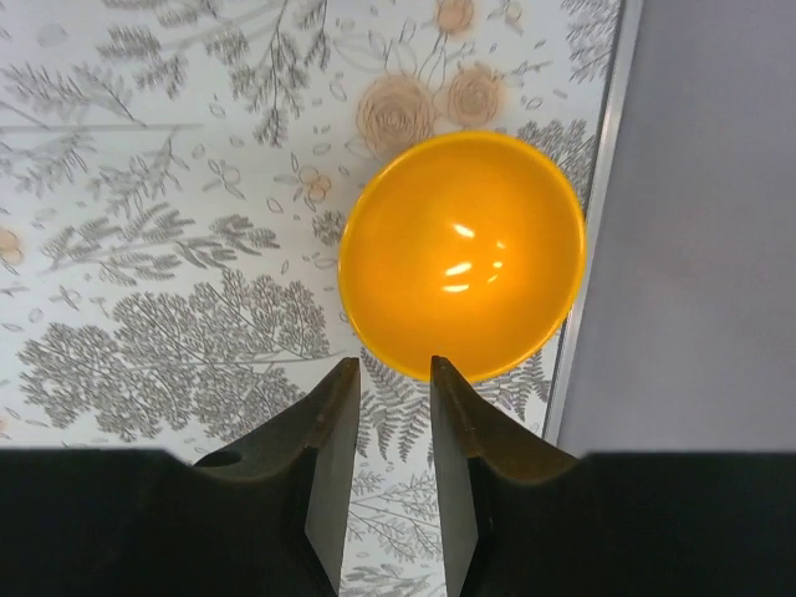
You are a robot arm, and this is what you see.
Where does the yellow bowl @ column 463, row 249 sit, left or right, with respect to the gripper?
Right.
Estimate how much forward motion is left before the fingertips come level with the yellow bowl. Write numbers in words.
Ten centimetres.
